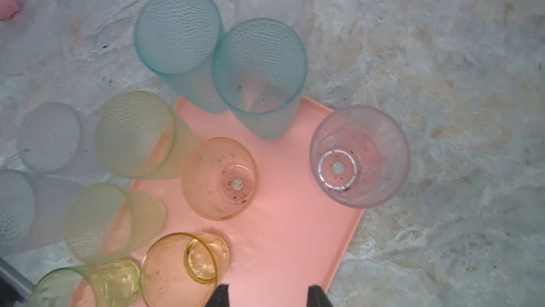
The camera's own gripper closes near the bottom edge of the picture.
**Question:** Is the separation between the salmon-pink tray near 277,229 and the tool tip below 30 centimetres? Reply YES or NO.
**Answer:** YES

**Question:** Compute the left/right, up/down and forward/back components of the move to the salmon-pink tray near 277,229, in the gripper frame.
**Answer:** 1.4 centimetres right, 10.0 centimetres down, 15.6 centimetres forward

